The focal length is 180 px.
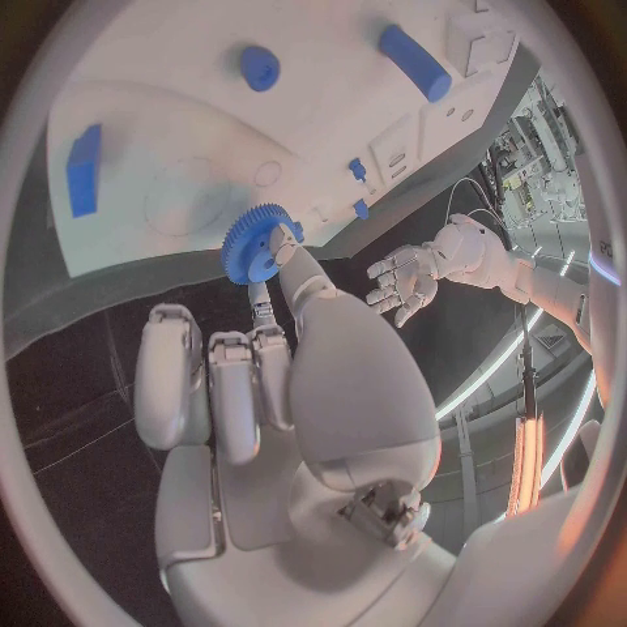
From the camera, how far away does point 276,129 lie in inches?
3.27

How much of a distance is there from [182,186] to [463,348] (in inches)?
59.55

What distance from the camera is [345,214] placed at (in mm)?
297

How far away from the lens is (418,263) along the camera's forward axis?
0.272 meters

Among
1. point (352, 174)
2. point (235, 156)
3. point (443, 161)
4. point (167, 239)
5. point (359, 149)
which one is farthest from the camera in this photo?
point (443, 161)

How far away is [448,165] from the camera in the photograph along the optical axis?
279 millimetres

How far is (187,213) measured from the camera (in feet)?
0.362

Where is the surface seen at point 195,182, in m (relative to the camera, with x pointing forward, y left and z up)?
(0.092, 0.075, 0.070)

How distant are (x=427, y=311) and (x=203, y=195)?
1.246 metres

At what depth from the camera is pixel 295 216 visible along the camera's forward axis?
8.40 inches

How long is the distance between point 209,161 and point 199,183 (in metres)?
0.016

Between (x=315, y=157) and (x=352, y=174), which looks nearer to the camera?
(x=315, y=157)

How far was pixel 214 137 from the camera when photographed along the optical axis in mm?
74

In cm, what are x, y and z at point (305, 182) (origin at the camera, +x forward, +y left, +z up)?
(16.0, 0.3, 10.6)

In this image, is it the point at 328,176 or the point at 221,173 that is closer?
the point at 221,173

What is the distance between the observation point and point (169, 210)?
9.5 cm

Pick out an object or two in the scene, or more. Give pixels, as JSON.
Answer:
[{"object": "gear", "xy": [252, 243]}, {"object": "board", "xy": [157, 92]}]

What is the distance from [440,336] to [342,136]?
1274 millimetres
